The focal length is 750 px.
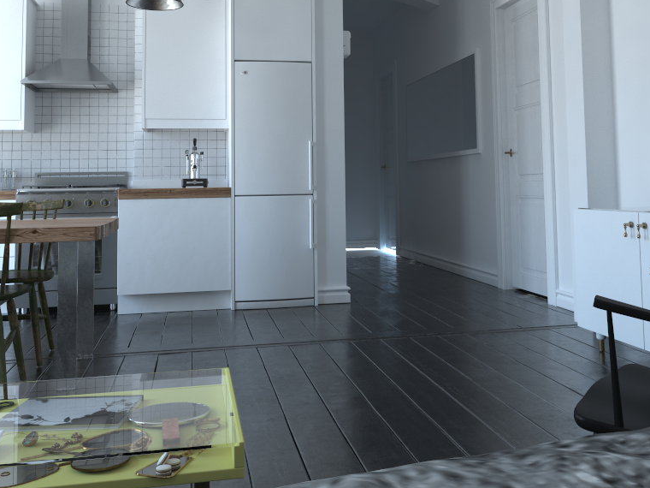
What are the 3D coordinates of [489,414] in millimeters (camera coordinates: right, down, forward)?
(626, 638, 2958)

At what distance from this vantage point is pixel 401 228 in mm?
9395

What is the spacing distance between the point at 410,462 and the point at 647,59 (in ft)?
9.26

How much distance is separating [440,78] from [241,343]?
428 cm

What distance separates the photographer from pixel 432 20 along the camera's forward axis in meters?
7.83

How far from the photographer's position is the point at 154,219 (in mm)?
5451

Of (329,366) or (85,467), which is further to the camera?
(329,366)

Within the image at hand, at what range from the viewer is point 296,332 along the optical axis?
15.4ft

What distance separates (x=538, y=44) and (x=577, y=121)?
126cm

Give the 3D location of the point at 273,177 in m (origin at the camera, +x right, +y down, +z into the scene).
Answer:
(-0.38, -0.49, 5.54)

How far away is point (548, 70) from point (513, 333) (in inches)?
78.0

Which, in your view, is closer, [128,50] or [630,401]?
[630,401]

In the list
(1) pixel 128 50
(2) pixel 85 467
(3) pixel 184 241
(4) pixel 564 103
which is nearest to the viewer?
(2) pixel 85 467

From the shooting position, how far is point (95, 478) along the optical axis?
1.46 m

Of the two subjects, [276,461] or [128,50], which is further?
[128,50]

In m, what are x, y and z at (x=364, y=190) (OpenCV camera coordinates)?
(0.56, -0.75, 10.68)

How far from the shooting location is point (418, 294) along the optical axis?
6105 mm

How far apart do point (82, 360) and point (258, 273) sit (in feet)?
5.74

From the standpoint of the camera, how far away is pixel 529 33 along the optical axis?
5661 mm

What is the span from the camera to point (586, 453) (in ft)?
0.72

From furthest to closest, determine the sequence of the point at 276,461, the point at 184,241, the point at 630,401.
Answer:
the point at 184,241, the point at 276,461, the point at 630,401

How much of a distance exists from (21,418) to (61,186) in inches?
78.1

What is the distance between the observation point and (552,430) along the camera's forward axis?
9.06 ft
